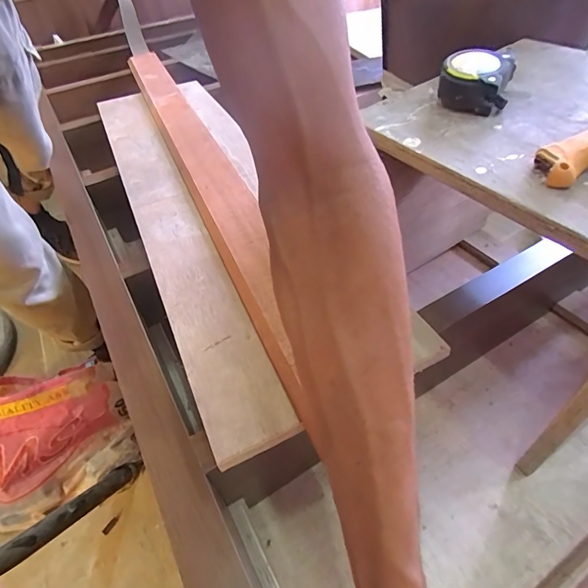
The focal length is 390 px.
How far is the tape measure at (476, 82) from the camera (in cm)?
40.0
